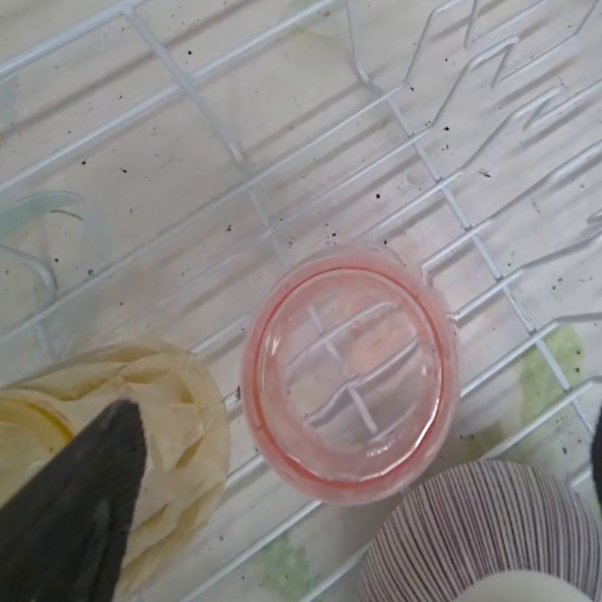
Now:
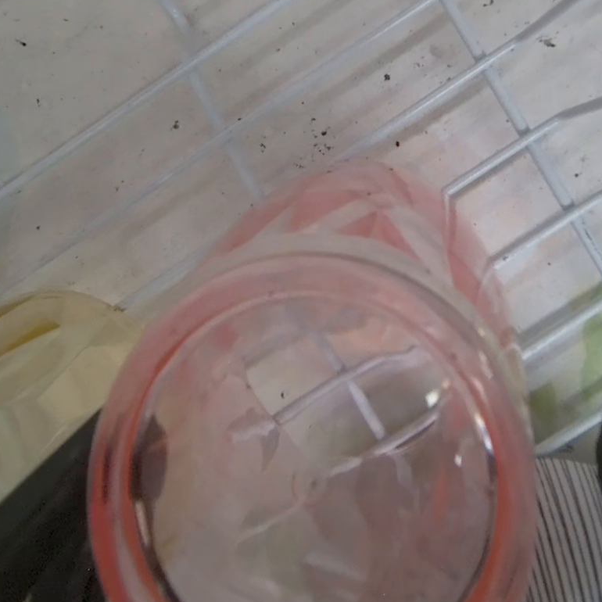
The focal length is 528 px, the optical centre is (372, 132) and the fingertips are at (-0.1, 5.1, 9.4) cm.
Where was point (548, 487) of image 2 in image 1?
[492, 473]
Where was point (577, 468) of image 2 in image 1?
[516, 469]
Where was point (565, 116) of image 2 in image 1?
[496, 219]
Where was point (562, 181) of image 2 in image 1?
[499, 269]
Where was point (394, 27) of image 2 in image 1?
[382, 162]
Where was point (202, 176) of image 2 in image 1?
[246, 265]
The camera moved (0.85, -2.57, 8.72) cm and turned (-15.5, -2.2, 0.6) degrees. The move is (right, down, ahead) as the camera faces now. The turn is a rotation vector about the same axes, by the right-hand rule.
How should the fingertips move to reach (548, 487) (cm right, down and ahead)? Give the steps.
Match in image 1: (492, 473)
Lens distortion: small
Corrected for the turn = (492, 473) rotated by (15.5, 2.2, -0.6) degrees = (500, 298)
Shift in y = 298 − 487 = -189 px
Pixels from centre = 298 − 132 = 166 px
Depth = (focal length × move down − pixels from centre × move ahead) ÷ shift = (528 × (-2.57) − 166 × 8.72) ÷ (-189) = (-1356.96 − 1447.52) ÷ (-189) = -2804.48 ÷ (-189) = 14.8 cm
Right of the camera ≈ 5.0 cm
Down from the camera ≈ 9.3 cm
Offset = (right, down, depth) − fingertips = (5.0, 9.3, 14.8) − (-0.1, 5.1, 9.4) = (5.1, 4.2, 5.4) cm
Would the fingertips close on that exact spot? no
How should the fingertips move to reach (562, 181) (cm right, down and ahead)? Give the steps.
Match in image 1: (499, 269)
Lens distortion: small, but non-square pixels can throw off triangulation
Estimated depth ≈ 18.4 cm
Right of the camera = (x − centre x) × depth ÷ focal length = (562 − 372) × 18.4 ÷ 528 = 6.6 cm
Down from the camera = (y − centre y) × depth ÷ focal length = (181 − 132) × 18.4 ÷ 528 = 1.7 cm
Offset = (right, down, depth) − fingertips = (6.6, 1.7, 18.4) − (-0.1, 5.1, 9.4) = (6.7, -3.4, 9.0) cm
Would the fingertips close on that exact spot? no
